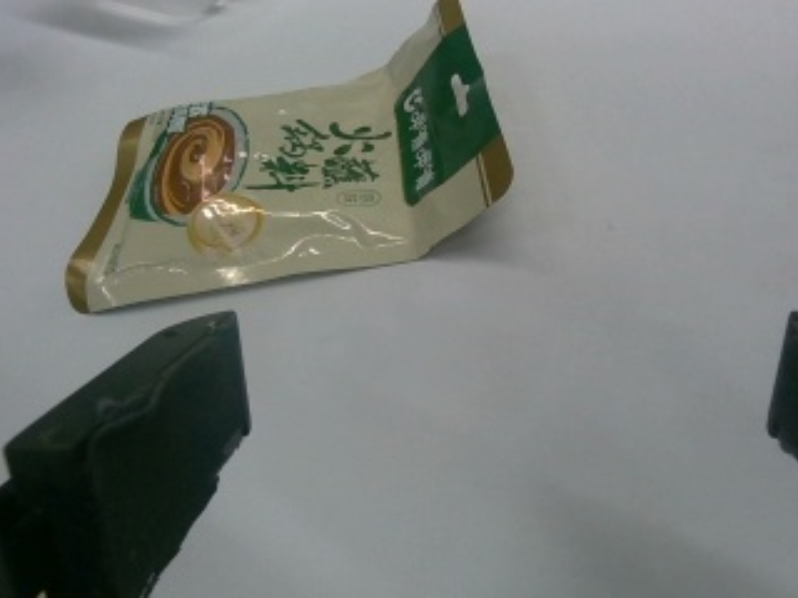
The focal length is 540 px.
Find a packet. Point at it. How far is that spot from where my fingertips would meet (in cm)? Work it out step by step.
Where the fingertips would meet: pixel (503, 330), depth ≈ 11.2 cm
Packet: pixel (315, 180), depth ≈ 22.4 cm
Forward = object depth - fingertip depth = 22.4 - 11.2 = 11.2 cm
Right of the fingertips ≈ -6.9 cm
Down from the fingertips ≈ -5.5 cm
Distance = sqrt(forward^2 + right^2 + down^2) = sqrt(11.2^2 + (-6.9)^2 + (-5.5)^2) = 14.3 cm
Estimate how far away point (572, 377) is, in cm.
16.4
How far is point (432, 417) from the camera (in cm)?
16.1
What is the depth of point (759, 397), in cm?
15.3
